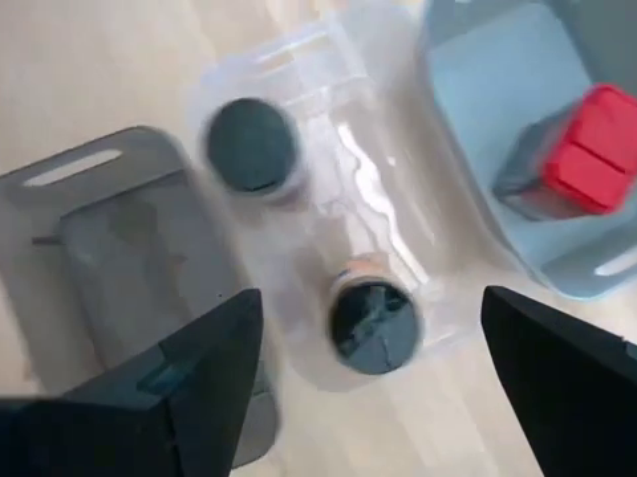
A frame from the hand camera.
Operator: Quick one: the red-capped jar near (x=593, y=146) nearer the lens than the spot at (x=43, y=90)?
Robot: yes
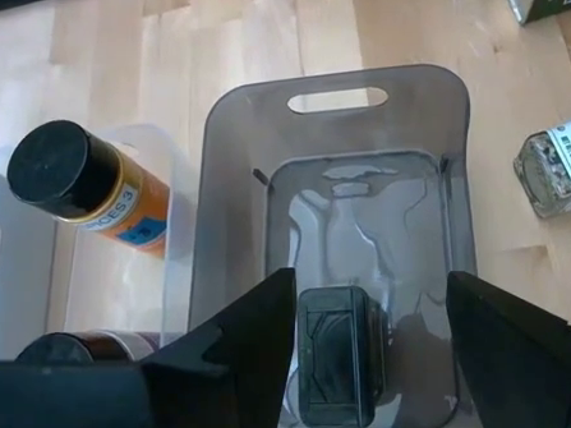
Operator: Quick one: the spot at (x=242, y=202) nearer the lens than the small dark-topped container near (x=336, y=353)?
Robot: no
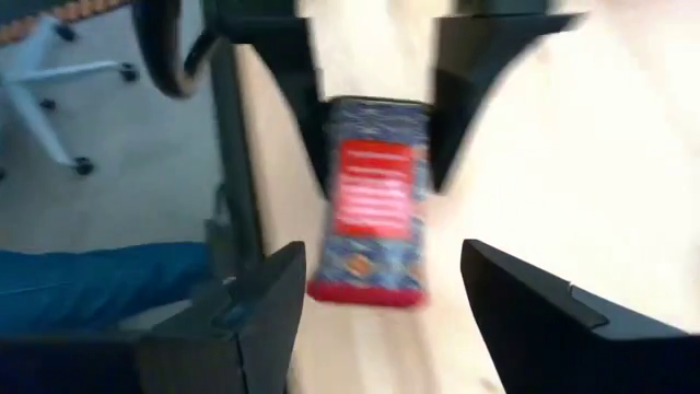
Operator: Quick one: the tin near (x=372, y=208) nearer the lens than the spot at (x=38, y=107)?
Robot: yes
